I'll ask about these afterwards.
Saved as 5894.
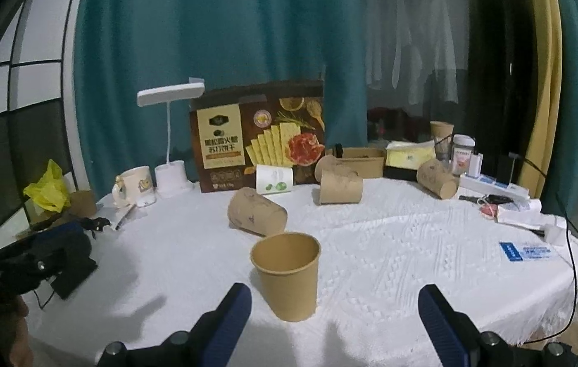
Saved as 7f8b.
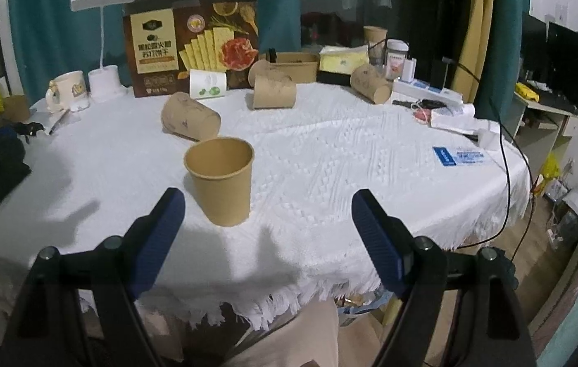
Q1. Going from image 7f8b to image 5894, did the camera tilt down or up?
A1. Up.

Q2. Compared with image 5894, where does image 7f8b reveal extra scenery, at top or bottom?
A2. Bottom.

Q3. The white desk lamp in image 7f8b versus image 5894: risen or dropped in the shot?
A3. Risen.

